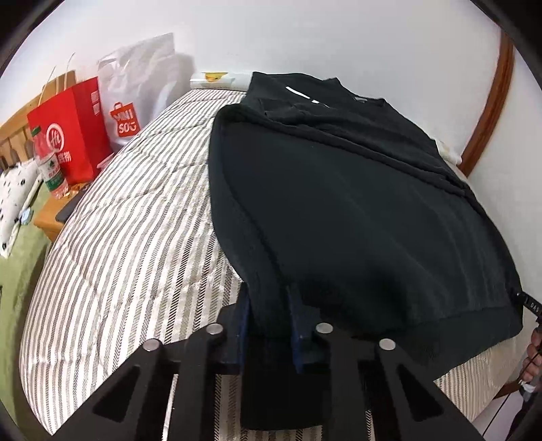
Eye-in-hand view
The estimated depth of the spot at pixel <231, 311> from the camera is 4 in.
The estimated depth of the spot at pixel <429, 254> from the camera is 7 in.
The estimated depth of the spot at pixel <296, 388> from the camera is 4 in.
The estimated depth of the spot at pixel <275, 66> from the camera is 16 in.
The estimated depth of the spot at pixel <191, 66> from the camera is 15 in.
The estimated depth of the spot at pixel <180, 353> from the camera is 3 in.
